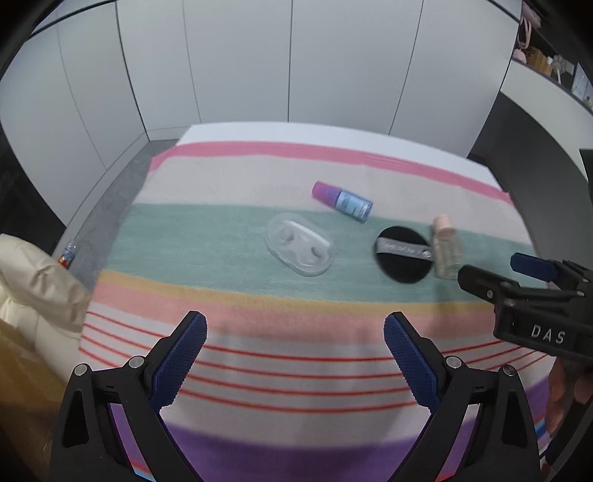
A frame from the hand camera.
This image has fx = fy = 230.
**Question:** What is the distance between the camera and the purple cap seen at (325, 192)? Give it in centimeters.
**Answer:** 20.3 cm.

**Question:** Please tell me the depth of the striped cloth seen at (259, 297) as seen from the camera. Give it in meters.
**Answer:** 0.162 m.

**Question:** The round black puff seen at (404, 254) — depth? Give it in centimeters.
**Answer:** 17.0 cm.

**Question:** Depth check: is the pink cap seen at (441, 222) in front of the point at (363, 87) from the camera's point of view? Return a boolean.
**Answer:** True

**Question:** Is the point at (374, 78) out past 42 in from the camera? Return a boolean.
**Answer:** False

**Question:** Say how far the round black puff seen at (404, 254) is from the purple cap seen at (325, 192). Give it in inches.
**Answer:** 3.5 in.

